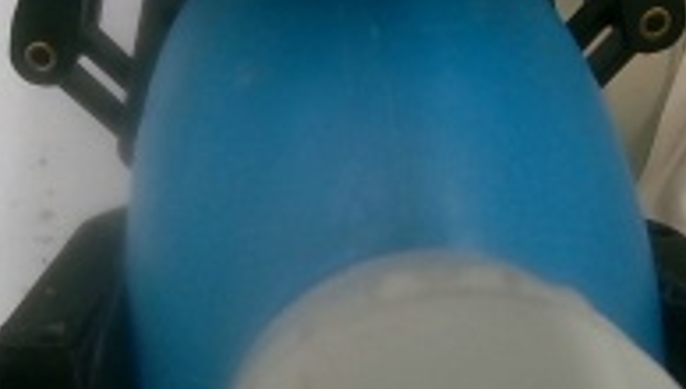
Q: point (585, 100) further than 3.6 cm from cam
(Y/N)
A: Y.
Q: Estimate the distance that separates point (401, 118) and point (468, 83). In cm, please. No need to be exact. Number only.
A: 1
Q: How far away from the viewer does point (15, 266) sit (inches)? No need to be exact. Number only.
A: 13
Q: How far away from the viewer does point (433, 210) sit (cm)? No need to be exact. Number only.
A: 7
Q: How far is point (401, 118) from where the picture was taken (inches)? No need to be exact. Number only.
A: 3
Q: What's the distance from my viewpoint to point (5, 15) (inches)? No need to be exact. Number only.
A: 13
